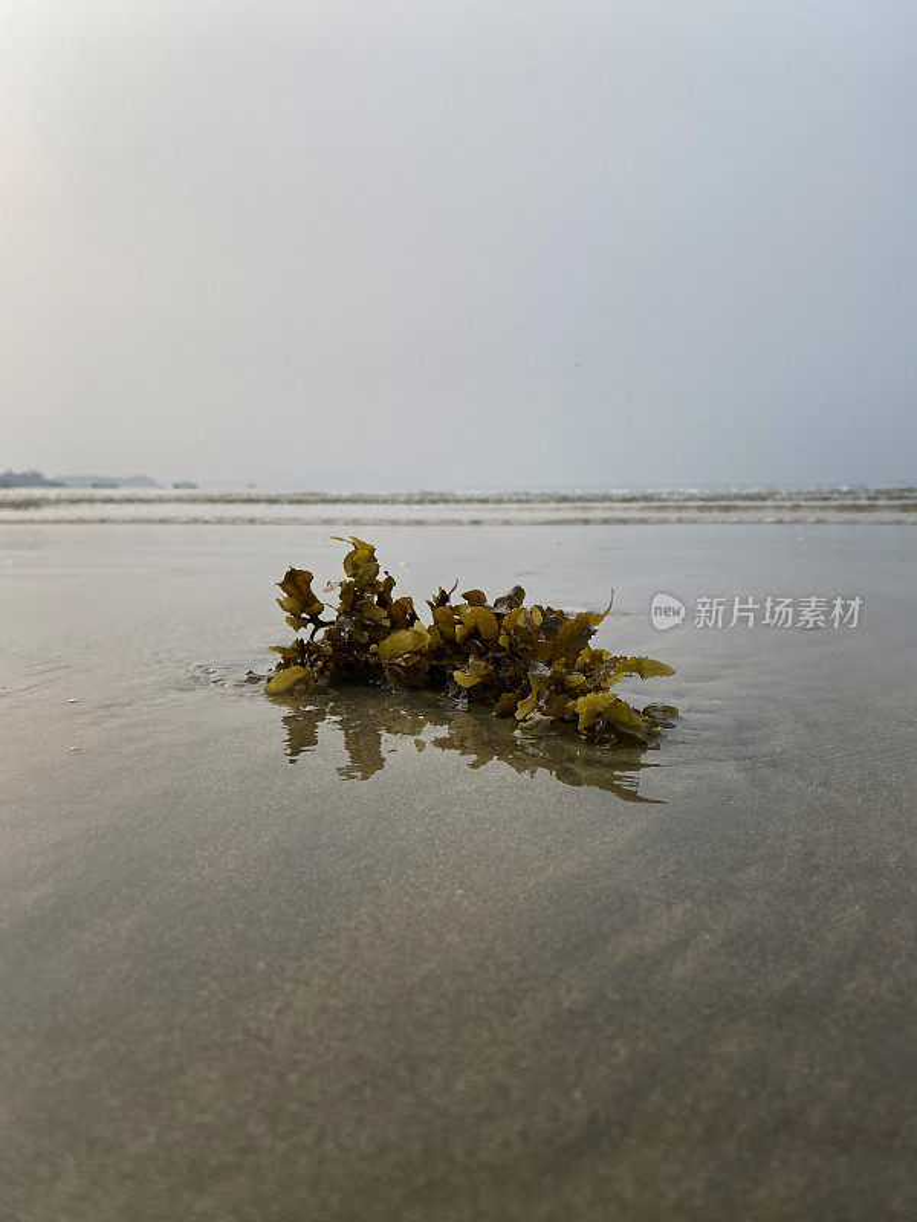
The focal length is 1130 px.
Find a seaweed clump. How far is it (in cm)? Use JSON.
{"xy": [462, 653], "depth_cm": 65.1}
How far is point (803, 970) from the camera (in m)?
0.360
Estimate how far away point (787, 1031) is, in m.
0.338
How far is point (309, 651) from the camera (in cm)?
67.6
